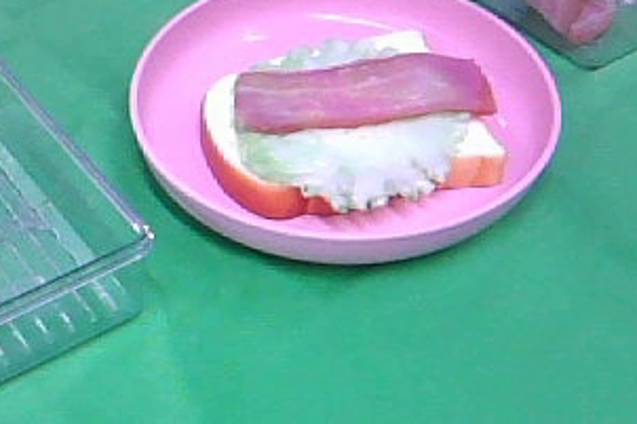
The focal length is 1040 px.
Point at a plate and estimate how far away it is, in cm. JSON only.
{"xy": [254, 20], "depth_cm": 57.7}
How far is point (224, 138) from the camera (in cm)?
50.8
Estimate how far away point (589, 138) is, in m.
0.536
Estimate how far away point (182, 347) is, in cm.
45.4
